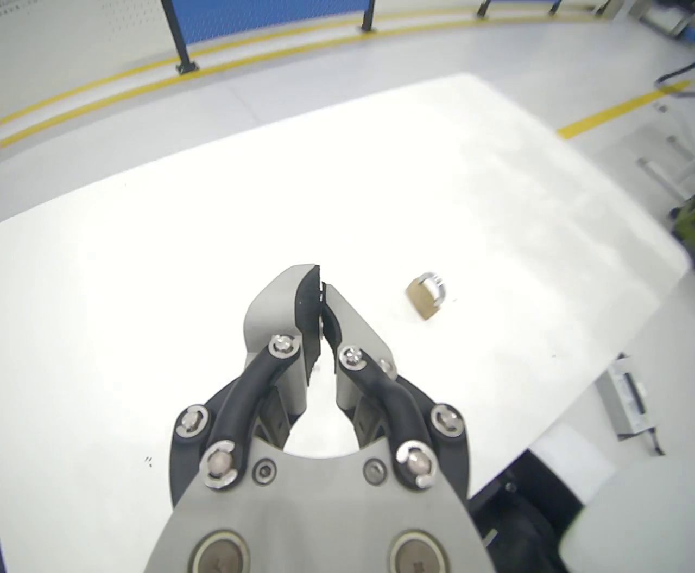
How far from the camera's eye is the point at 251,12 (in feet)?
4.920

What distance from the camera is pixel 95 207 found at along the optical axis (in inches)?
14.04

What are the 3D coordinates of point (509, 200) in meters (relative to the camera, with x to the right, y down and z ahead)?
(0.292, -0.145, 0.409)

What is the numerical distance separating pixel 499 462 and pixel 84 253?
21.67 inches

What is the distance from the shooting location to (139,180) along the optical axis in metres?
0.380

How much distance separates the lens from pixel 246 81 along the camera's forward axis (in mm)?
1509

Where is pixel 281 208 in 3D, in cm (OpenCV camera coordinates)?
(-6.9, -11.8, 37.4)

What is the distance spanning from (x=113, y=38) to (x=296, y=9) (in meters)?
1.149

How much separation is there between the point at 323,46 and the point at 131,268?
2.205 m

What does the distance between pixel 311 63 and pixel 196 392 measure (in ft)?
6.890

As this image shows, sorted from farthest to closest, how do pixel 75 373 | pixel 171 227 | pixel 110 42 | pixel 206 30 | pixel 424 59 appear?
pixel 424 59, pixel 206 30, pixel 110 42, pixel 171 227, pixel 75 373

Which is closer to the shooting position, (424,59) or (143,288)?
(143,288)

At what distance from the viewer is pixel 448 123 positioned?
0.479 m

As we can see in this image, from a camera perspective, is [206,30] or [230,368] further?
[206,30]

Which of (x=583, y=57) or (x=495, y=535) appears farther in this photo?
(x=583, y=57)

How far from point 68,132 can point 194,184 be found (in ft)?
5.300

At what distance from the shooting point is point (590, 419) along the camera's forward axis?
848 mm

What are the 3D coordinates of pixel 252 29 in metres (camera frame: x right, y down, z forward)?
(-0.499, -1.699, 1.581)

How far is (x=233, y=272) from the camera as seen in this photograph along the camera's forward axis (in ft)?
1.075

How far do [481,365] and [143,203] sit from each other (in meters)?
0.497

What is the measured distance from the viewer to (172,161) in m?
0.399

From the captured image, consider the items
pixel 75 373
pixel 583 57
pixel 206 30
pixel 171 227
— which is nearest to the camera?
pixel 75 373

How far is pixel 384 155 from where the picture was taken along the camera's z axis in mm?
431
